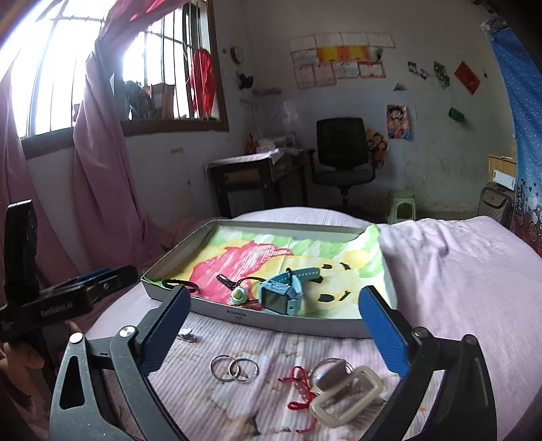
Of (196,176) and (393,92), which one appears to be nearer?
(196,176)

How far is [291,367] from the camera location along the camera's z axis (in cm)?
17.9

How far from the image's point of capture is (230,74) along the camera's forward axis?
137.3cm

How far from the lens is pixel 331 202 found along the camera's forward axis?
2.164m

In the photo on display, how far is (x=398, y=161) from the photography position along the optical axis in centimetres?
177.4

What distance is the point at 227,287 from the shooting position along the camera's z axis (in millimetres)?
300

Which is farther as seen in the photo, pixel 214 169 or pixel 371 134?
pixel 371 134

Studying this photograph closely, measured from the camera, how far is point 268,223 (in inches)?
17.82

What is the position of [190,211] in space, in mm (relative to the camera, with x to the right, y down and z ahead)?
(-435, -91, 1038)

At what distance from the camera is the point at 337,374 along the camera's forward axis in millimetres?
138

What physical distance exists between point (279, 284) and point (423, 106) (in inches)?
92.87

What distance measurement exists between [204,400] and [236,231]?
36.4cm

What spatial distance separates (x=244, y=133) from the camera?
5.325 feet

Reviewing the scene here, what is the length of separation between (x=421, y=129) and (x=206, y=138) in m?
2.027

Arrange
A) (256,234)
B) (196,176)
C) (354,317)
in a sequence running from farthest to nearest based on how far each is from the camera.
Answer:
(196,176), (256,234), (354,317)

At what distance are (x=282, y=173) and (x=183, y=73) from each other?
997 mm

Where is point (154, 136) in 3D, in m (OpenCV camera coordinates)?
(-0.546, -0.426, 0.780)

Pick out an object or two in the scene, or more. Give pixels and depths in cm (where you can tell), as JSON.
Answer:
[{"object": "shallow grey box", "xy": [291, 323], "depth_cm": 20.9}, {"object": "blue watch", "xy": [280, 293], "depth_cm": 22.7}, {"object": "small stool", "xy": [401, 205], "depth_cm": 156.3}, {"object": "green flower hair tie", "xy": [238, 294]}, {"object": "red string bracelet", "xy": [300, 389]}, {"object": "black hair tie", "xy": [179, 283]}]
